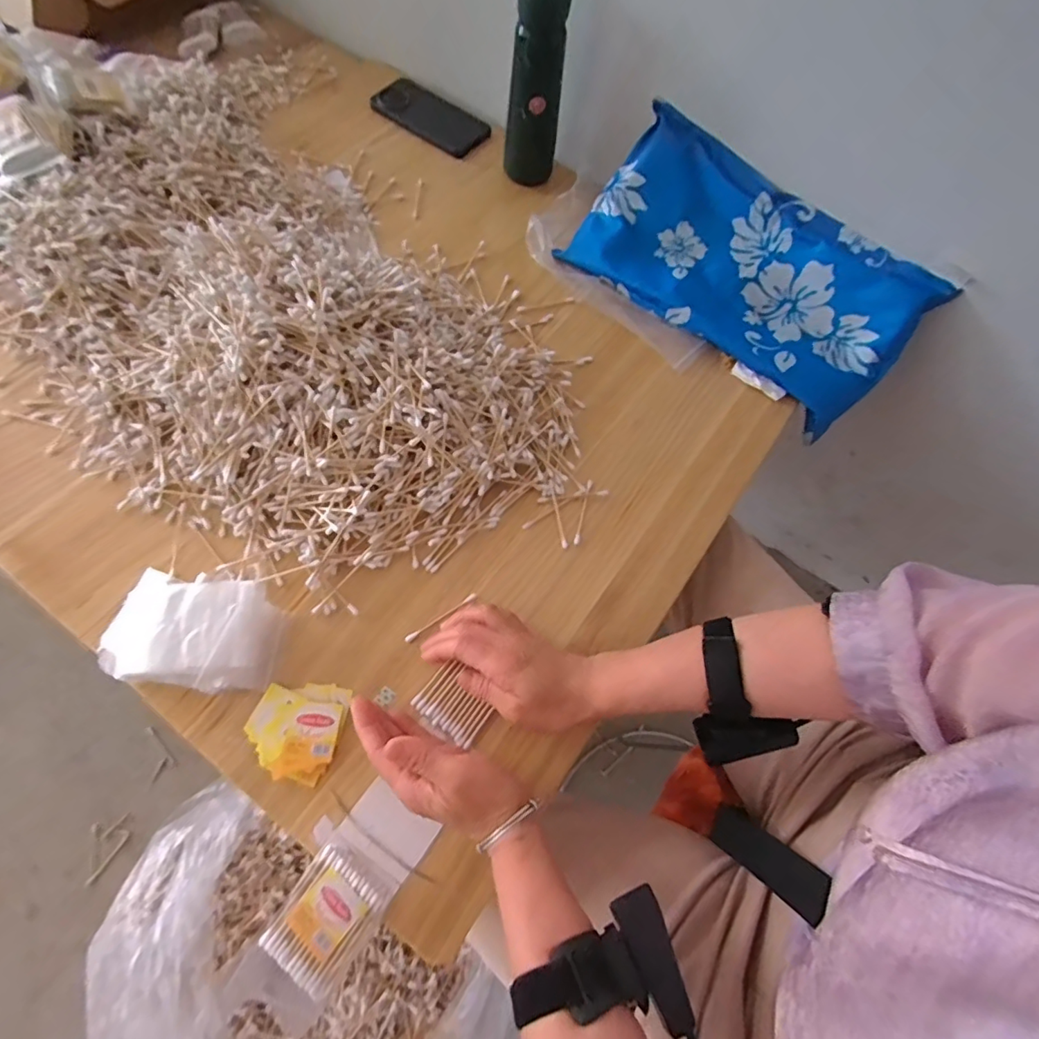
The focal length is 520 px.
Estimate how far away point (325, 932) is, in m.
0.35
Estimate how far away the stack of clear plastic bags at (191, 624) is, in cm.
40.9
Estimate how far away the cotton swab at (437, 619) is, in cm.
44.7
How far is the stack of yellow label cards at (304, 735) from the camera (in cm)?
40.0
